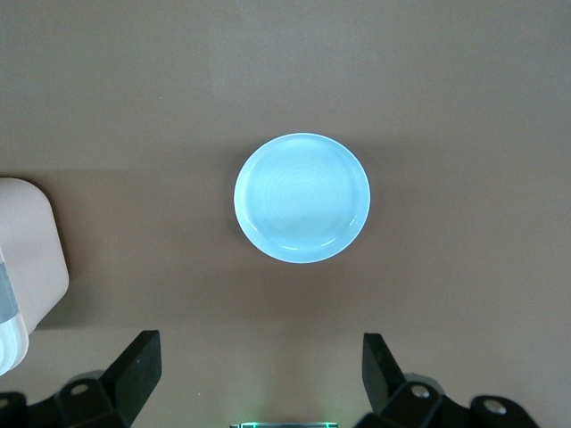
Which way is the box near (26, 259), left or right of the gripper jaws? left
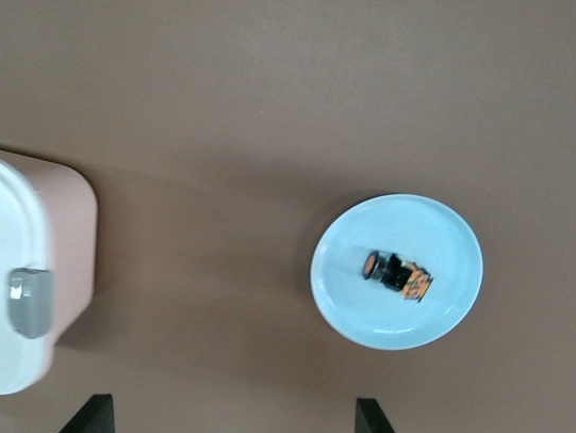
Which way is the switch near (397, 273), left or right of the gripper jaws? right
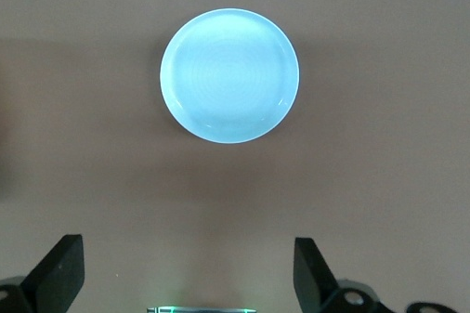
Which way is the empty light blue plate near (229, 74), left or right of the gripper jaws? right
